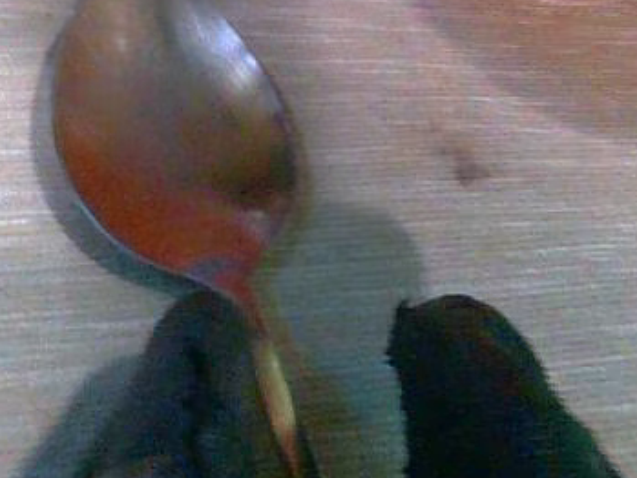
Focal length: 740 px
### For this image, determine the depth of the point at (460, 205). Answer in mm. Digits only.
129

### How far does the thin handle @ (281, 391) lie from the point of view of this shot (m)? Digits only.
0.107

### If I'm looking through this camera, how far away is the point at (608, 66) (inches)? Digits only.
6.1

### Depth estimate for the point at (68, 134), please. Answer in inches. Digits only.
4.4

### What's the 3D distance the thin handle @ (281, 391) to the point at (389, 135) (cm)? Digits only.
5.0

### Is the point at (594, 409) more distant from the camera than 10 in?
No

